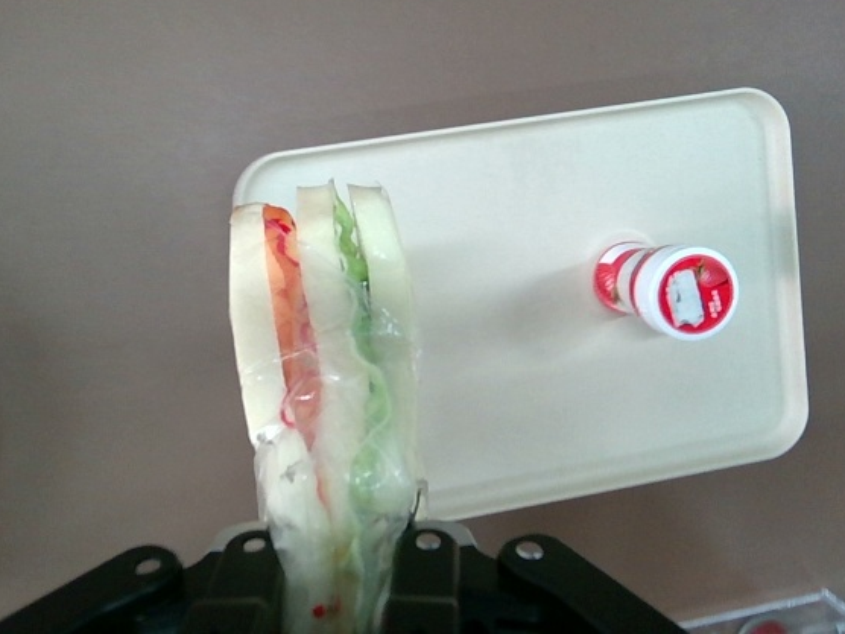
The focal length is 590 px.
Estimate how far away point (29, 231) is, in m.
0.38
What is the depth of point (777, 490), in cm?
44.1
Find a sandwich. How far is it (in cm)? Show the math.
Location: (329, 377)
Edge pixels: (245, 417), (414, 403)
Apparent span = sqrt((414 - 245)^2 + (417 - 403)^2) = 170 px
Physical span: about 4.0 cm
Depth = focal length * physical span / apparent span = 590 * 4.0 / 170 = 13.9 cm
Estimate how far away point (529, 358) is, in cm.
41.1
